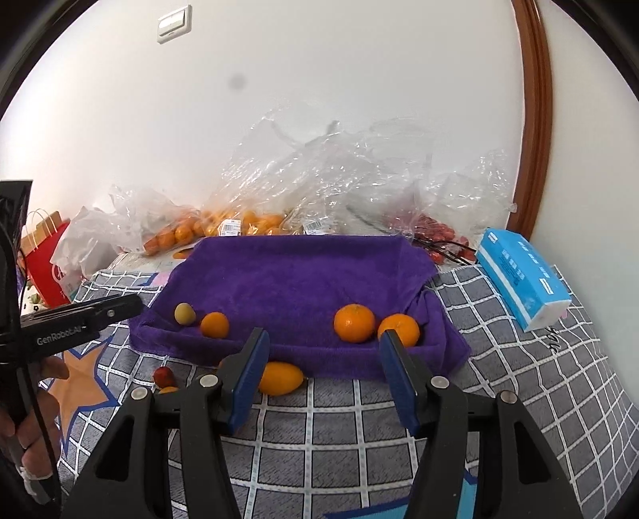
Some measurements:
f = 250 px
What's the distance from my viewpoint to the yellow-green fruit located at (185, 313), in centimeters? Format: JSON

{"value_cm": 25.8}

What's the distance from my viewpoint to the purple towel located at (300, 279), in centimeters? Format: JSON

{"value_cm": 33.7}

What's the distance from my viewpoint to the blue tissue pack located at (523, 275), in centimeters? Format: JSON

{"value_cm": 23.2}

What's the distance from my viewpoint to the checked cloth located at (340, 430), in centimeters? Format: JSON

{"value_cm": 17.4}

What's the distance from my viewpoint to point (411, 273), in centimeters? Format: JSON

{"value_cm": 29.9}

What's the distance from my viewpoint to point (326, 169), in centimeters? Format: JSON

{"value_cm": 36.3}

